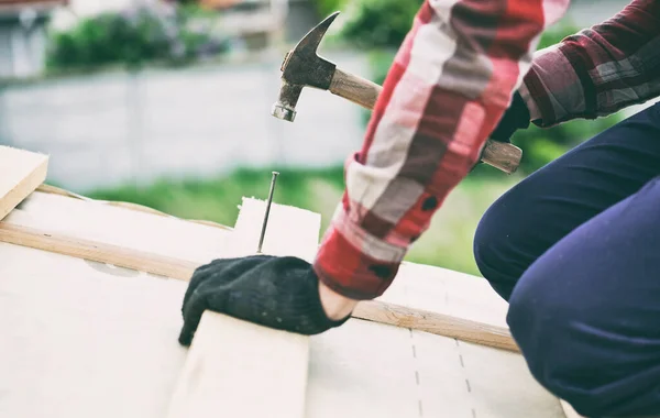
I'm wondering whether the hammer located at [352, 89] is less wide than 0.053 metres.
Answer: No.
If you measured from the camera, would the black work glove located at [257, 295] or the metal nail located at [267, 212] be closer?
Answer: The black work glove, it seems.
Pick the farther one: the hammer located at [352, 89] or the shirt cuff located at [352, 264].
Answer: The hammer is the farther one.
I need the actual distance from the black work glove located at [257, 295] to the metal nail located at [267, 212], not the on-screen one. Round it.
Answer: My estimate is 8 inches.
